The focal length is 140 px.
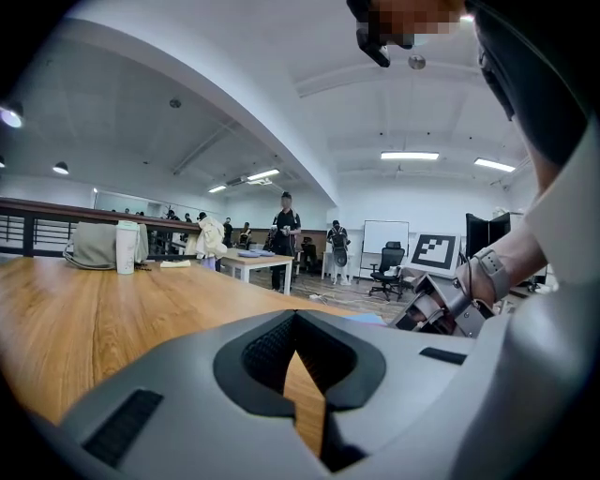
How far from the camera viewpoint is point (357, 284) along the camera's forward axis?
338.4cm

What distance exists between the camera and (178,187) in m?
4.252

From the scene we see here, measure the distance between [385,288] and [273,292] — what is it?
295.0 centimetres

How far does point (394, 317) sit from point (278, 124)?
302.9 centimetres

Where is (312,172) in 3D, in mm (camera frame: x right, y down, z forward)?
(271, -1243, 2387)

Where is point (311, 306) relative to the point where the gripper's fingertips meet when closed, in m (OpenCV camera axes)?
(0.032, 0.128, 0.263)

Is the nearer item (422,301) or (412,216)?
(422,301)

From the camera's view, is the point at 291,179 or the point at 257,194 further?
the point at 257,194

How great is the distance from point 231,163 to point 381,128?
14.449ft

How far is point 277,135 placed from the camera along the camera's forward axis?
147.5 centimetres

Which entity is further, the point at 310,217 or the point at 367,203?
the point at 310,217

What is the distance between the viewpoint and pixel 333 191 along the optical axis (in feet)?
11.875

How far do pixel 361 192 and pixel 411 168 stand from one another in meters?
1.618

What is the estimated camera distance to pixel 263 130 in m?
1.332

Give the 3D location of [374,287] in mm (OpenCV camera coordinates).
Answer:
(1691, 1020, 2808)

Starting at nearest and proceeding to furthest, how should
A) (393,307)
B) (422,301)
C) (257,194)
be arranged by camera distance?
(422,301), (393,307), (257,194)

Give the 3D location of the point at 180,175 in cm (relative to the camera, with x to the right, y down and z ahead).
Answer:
(-447.7, -250.5, 422.0)

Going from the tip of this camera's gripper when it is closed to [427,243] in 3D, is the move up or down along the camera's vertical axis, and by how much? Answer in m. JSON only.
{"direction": "up", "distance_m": 0.050}

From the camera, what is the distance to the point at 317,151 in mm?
2566

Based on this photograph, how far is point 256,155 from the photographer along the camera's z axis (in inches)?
145.92

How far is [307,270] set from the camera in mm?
4402

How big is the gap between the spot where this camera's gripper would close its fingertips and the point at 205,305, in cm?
31.8

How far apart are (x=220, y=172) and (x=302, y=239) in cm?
399.8

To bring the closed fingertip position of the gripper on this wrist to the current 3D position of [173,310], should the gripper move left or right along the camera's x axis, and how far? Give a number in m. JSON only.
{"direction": "left", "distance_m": 0.280}

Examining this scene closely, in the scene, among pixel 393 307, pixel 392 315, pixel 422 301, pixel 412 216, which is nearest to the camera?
pixel 422 301

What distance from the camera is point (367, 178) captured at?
3.828 metres

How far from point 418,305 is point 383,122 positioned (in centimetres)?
359.2
